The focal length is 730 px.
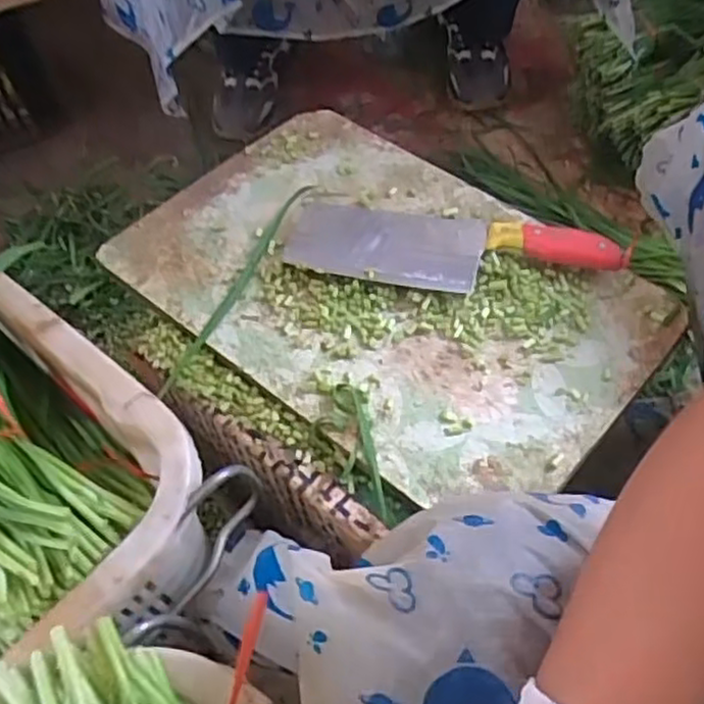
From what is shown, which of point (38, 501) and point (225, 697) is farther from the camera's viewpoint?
point (38, 501)

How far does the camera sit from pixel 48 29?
4.375 ft

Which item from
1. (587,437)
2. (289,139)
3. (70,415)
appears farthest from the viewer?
(289,139)

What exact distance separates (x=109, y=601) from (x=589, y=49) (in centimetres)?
109.5

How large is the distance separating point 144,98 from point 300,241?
2.435 feet

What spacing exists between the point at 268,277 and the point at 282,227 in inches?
2.45

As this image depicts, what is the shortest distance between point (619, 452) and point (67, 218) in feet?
2.91

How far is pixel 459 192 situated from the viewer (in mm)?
724

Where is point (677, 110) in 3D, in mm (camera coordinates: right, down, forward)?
(482, -356, 1046)

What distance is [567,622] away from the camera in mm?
300

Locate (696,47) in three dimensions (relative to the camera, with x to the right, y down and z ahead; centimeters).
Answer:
(56.7, -50.1, 116.6)

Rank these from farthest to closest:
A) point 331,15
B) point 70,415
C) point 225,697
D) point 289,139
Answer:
point 331,15 → point 289,139 → point 70,415 → point 225,697

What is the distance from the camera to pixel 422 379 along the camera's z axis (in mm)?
593

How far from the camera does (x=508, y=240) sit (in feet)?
2.11

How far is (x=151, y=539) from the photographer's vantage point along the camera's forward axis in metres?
0.47

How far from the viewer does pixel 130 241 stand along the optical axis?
2.343ft

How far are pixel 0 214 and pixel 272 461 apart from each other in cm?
82.4

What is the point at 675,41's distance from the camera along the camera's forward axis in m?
1.17

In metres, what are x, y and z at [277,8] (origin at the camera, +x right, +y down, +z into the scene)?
(-0.102, -0.481, 1.055)

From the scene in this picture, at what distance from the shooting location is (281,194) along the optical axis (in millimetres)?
735

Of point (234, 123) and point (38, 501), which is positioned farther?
point (234, 123)

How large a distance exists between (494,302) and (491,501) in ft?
0.91

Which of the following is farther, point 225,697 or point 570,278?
point 570,278
